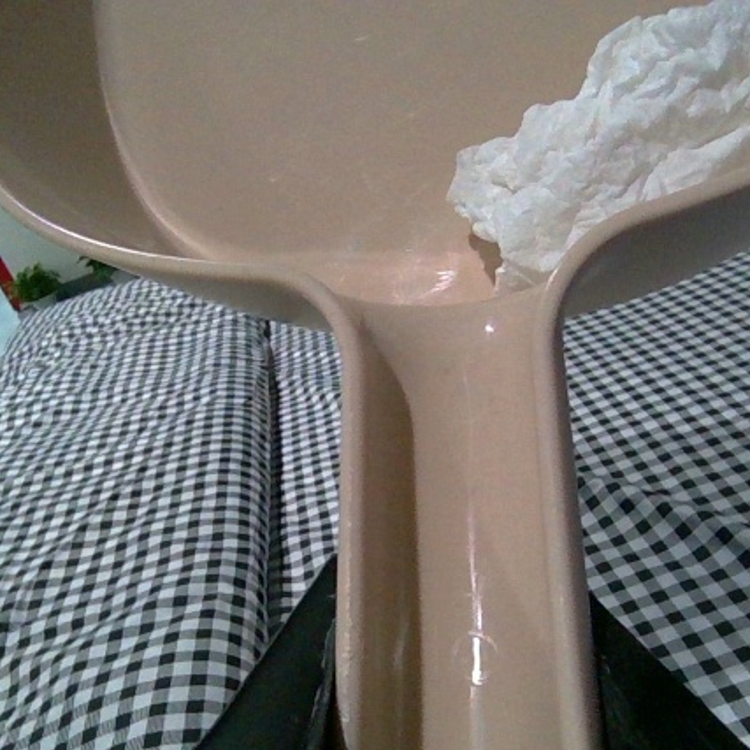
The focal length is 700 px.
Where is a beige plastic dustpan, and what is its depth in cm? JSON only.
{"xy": [246, 153], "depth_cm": 19.2}
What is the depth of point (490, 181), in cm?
16.0
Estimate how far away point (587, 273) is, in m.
0.095
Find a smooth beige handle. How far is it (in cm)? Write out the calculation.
Location: (464, 654)
Endpoints: (339, 575), (583, 566)
Span in pixels = √((583 − 339)² + (575 − 566)²) = 244 px
Actual span ≈ 2.8 cm
Distance = focal length × actual span ÷ span in pixels = 700 × 2.8 ÷ 244 = 8.0 cm
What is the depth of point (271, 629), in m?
0.546
